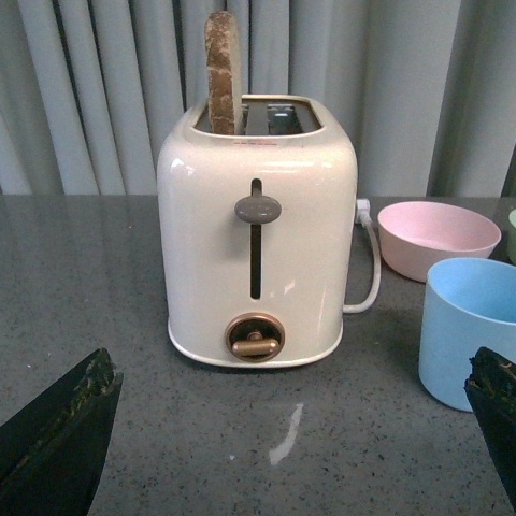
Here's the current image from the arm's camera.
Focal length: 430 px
the blue cup forward offset from the jaw tips along the gripper's pointing direction = 10.9 centimeters
